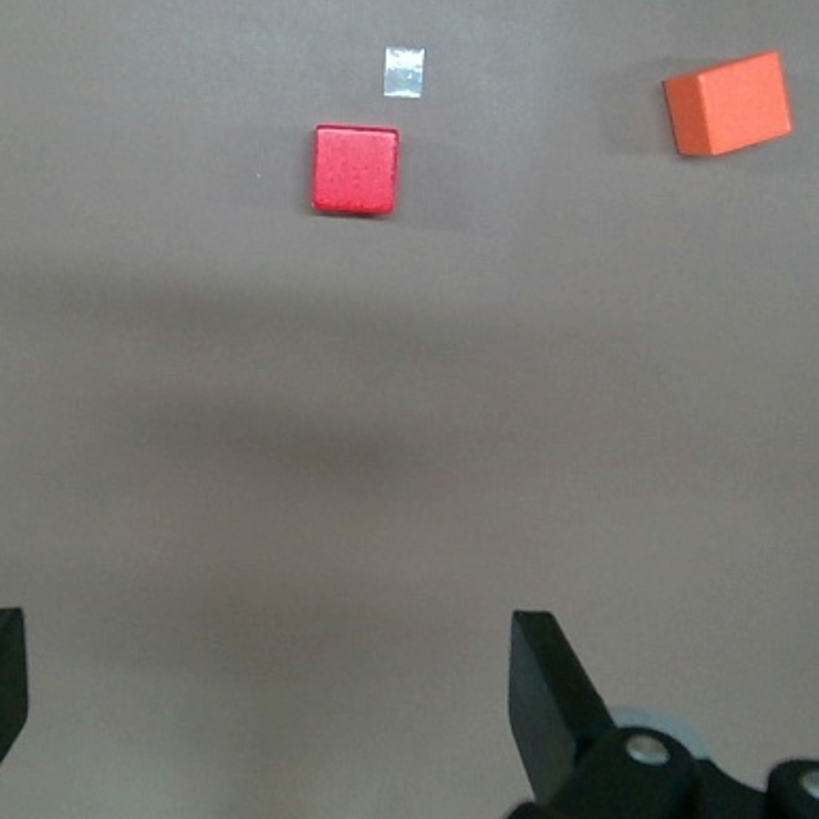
If the arm picks up the orange cube at (728, 107) and sets it down on the small matte red cube at (355, 155), is its sideways motion in the image leftward?
Yes.

If air were blown at the orange cube at (728, 107) from the outside inward toward the photo's middle, which way would the orange cube at (728, 107) be pushed, right or left?
Left.

